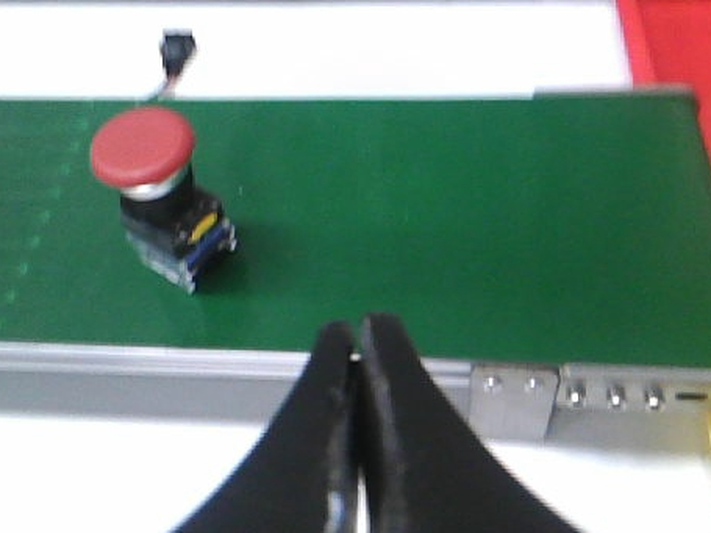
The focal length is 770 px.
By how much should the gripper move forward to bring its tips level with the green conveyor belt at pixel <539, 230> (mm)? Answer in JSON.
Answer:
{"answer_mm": 207}
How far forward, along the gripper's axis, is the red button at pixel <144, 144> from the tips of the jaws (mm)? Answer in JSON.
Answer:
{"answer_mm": 178}
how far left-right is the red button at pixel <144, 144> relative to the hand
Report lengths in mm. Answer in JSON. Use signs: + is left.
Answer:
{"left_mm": 83}
